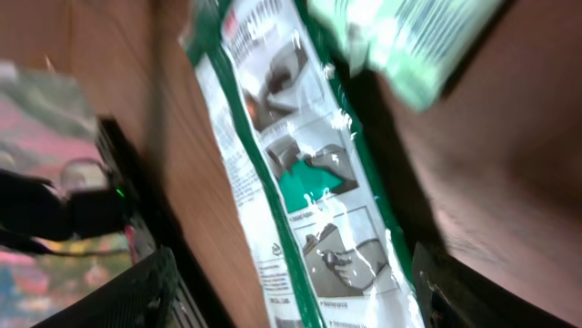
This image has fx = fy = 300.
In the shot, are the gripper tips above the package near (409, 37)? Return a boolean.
false
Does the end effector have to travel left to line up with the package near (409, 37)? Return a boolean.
false
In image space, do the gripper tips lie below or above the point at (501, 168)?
below
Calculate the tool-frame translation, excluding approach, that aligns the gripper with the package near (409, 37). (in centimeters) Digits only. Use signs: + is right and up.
(4.7, 6.8)
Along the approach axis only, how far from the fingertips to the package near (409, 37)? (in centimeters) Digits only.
5.3
